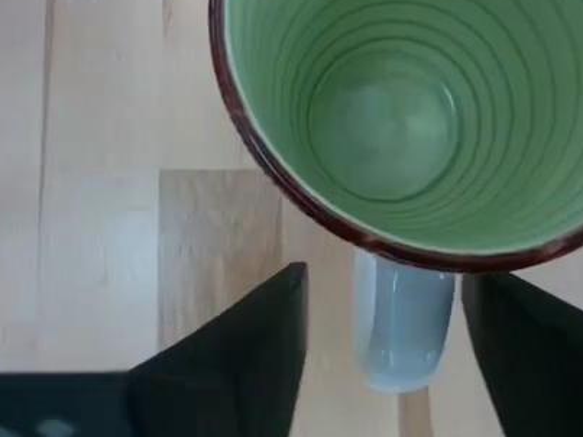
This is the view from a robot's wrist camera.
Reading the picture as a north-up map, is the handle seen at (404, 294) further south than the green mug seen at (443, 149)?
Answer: Yes
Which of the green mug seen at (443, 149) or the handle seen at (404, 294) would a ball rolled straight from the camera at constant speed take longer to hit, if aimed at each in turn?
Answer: The green mug
